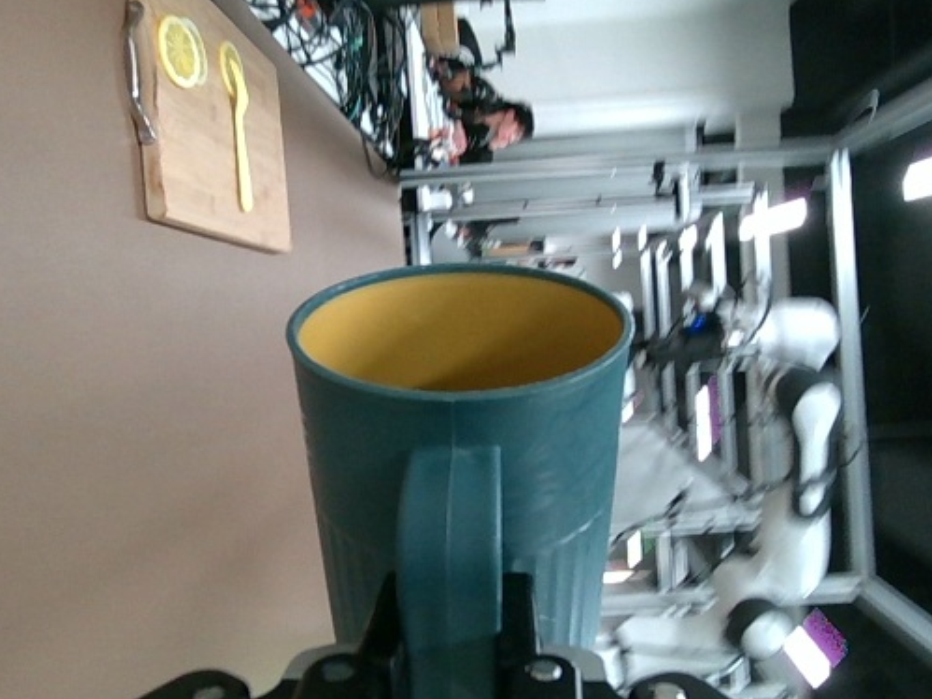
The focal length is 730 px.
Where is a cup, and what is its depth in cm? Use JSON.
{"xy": [445, 499], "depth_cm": 12.2}
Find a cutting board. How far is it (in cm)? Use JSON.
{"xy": [191, 176], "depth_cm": 65.2}
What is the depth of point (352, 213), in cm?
135.0
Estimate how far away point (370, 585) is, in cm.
15.0
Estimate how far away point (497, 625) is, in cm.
12.3
